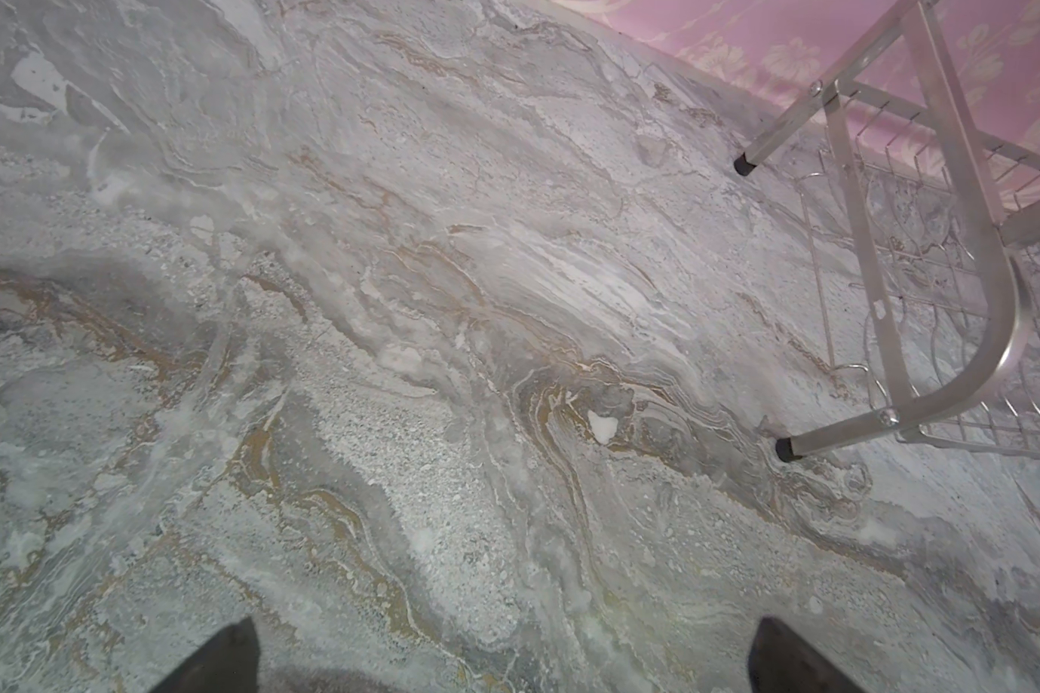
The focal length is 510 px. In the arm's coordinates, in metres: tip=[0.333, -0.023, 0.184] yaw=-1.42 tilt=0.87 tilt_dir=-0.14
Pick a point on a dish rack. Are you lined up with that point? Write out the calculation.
Dish rack: pixel (979, 370)
Going straight down, the gripper lands at: (380, 596)
Error right in the image ~ 0.262 m
Error up in the image ~ 0.095 m
Image right, in the arm's axes = (cos(yaw), sin(yaw)) = (cos(-1.42), sin(-1.42)) = (0.150, -0.989)
Image up, in the arm's axes = (-sin(yaw), cos(yaw)) = (0.989, 0.150)
Move = error right * image right + error up * image up = 0.262 * (0.150, -0.989) + 0.095 * (0.989, 0.150) = (0.133, -0.245) m
Target = tip + move = (0.333, -0.023) + (0.133, -0.245) = (0.466, -0.268) m
Distance to move = sqrt(0.133**2 + (-0.245)**2) = 0.279 m
Lined up (within 0.02 m)? 0.279 >= 0.02, so no
